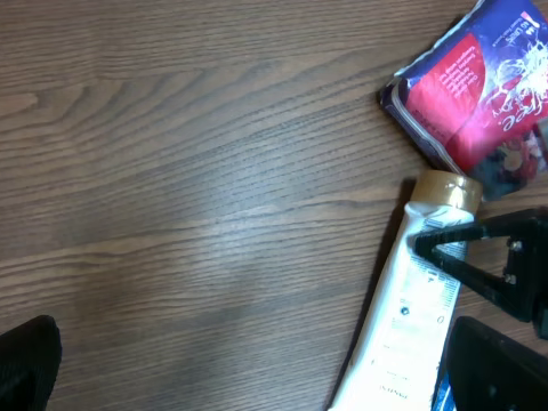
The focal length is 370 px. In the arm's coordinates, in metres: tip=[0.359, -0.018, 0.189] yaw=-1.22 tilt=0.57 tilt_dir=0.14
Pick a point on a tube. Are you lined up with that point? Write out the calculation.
Tube: at (388, 381)
Going straight down, the gripper lands at: (213, 274)
Offset right in the picture ≈ 0.132 m
Offset up in the picture ≈ -0.080 m
Picture right, in the arm's axes = (cos(yaw), sin(yaw)) = (cos(-1.22), sin(-1.22)) = (0.344, -0.939)
Picture up, in the arm's axes = (-sin(yaw), cos(yaw)) = (0.939, 0.344)
Move = offset right · picture right + offset up · picture up = 0.132 · (0.344, -0.939) + (-0.080) · (0.939, 0.344) = (-0.030, -0.151) m
Goal = tip + move = (0.359, -0.018) + (-0.030, -0.151) = (0.329, -0.169) m
Length of the move = √((-0.030)² + (-0.151)²) = 0.154 m
Lined up (within 0.02 m)? 0.154 ≥ 0.02, so no
